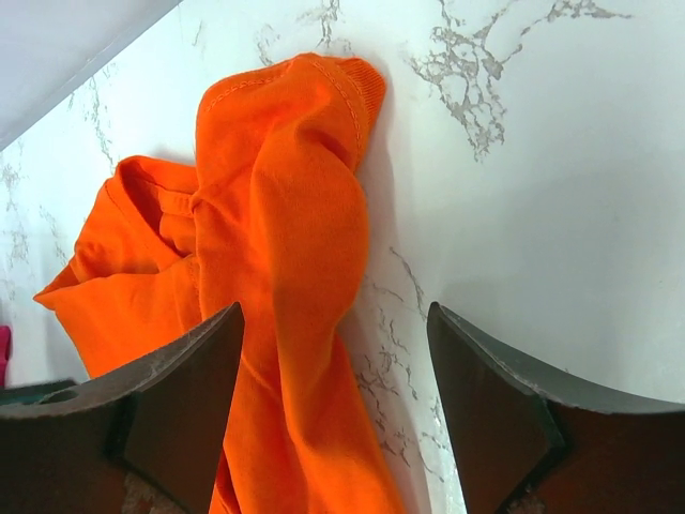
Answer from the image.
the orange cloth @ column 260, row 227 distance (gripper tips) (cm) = 4.2
